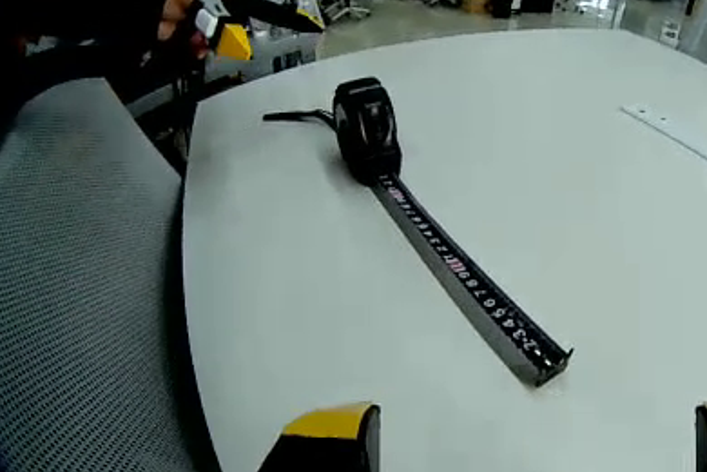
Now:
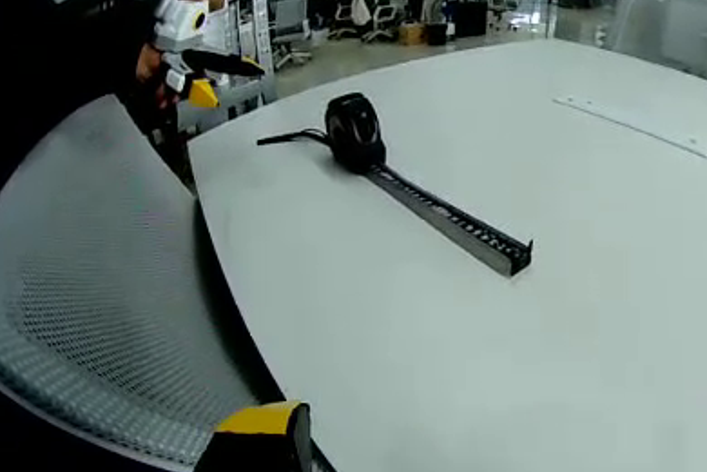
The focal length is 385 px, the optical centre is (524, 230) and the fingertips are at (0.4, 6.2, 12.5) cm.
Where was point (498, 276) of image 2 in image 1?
[517, 382]
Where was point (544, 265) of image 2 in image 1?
[582, 372]
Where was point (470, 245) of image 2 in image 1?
[486, 330]
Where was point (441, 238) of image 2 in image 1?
[452, 307]
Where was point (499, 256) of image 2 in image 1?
[522, 358]
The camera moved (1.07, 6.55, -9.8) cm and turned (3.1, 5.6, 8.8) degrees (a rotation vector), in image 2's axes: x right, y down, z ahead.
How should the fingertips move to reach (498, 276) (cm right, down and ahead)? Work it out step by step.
Match in image 1: (517, 382)
Lens distortion: small
With the camera's turn undone = (517, 382) rotated by (-3.1, -5.6, -8.8) degrees = (504, 409)
Disparity in y = 409 - 276 = 133 px
Pixels from centre = 409 - 230 = 179 px
Depth = (focal length · move down - pixels from centre · move ahead) / disparity = (385 · 6.55 - 179 · (-9.8)) / 133 = (2521.75 - (-1754.2)) / 133 = 4275.95 / 133 = 32.1 cm
Right of the camera = (x - centre x) · depth / focal length = (498 - 524) · 32.1 / 385 = -2.2 cm
Down from the camera = (y - centre y) · depth / focal length = (276 - 230) · 32.1 / 385 = 3.8 cm
From the fingertips = (right, down, depth) - fingertips = (-2.2, 3.8, 32.1) - (0.4, 6.2, 12.5) = (-2.6, -2.4, 19.6) cm
Between the fingers? no
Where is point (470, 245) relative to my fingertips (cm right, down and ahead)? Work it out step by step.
Match in image 1: (486, 330)
Lens distortion: small
With the camera's turn undone = (486, 330) rotated by (-3.1, -5.6, -8.8) degrees = (465, 362)
Disparity in y = 362 - 245 = 117 px
Pixels from centre = 362 - 230 = 132 px
Depth = (focal length · move down - pixels from centre · move ahead) / disparity = (385 · 6.55 - 132 · (-9.8)) / 117 = (2521.75 - (-1293.6)) / 117 = 3815.35 / 117 = 32.6 cm
Right of the camera = (x - centre x) · depth / focal length = (470 - 524) · 32.6 / 385 = -4.6 cm
Down from the camera = (y - centre y) · depth / focal length = (245 - 230) · 32.6 / 385 = 1.3 cm
From the fingertips = (right, down, depth) - fingertips = (-4.6, 1.3, 32.6) - (0.4, 6.2, 12.5) = (-5.0, -4.9, 20.1) cm
Between the fingers? no
